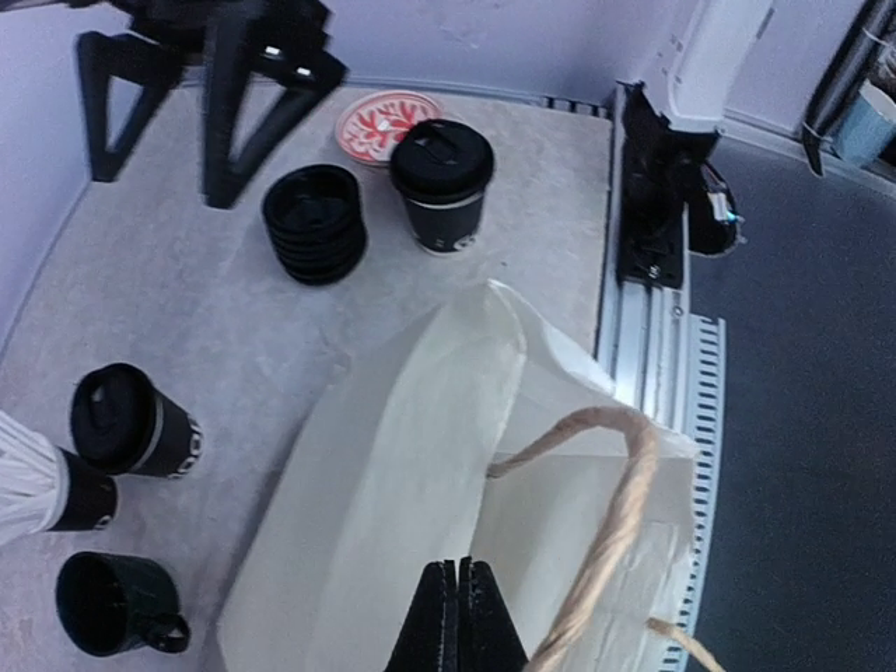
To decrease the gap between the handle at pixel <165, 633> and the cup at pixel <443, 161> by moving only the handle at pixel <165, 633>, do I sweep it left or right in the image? Right.
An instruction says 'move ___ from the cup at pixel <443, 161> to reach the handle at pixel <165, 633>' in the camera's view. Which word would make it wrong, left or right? Right.
